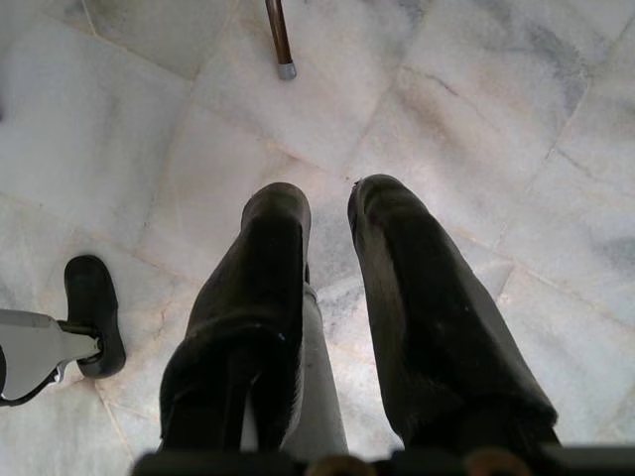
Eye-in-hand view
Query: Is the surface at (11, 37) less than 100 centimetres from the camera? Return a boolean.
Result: true
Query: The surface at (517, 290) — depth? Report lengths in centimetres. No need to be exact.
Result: It's roughly 68 centimetres from the lens.
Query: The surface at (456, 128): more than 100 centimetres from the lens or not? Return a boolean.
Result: false
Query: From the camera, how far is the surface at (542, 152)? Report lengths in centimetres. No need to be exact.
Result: About 66 centimetres.
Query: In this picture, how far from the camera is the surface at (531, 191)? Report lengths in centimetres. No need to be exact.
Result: I'd estimate 67 centimetres.
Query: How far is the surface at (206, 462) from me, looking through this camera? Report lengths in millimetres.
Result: About 63 millimetres.
